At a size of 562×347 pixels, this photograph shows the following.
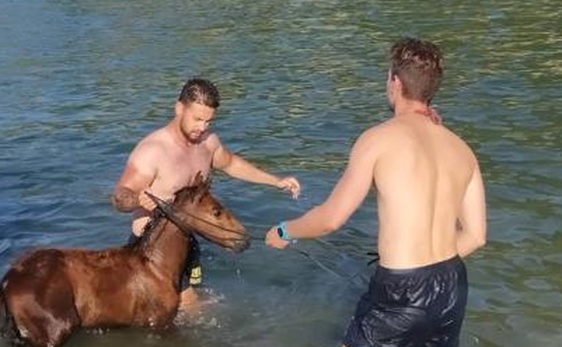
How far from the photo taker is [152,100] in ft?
52.6

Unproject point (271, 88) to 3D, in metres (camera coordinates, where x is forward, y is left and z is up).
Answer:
(16.71, 0.19, 1.59)

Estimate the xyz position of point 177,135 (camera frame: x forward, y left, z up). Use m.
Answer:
(6.59, 0.77, 0.29)

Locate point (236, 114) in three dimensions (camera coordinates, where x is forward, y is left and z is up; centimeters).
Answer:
(1470, 74, 99)

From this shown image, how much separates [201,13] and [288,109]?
662 inches

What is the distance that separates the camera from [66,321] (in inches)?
244

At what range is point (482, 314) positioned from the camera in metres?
7.12

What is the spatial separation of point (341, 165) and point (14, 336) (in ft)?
19.8

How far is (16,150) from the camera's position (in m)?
12.7

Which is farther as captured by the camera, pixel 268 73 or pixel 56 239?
pixel 268 73

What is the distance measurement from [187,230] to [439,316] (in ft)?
7.82

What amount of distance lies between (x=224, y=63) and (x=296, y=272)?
12127 mm

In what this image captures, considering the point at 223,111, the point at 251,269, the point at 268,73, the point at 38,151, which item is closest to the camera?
the point at 251,269

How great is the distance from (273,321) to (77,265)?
1764 millimetres

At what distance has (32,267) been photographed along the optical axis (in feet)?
20.2

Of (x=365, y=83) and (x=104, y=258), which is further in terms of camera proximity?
(x=365, y=83)

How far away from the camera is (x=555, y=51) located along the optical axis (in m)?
19.2

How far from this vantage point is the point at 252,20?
2815 centimetres

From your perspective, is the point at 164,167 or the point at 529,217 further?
the point at 529,217

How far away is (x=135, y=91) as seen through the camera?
16.8m

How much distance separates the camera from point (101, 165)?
1183 centimetres

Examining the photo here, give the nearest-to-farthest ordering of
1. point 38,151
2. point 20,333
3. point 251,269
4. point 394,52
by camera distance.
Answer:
point 394,52 < point 20,333 < point 251,269 < point 38,151

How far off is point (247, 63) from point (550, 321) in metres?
13.5
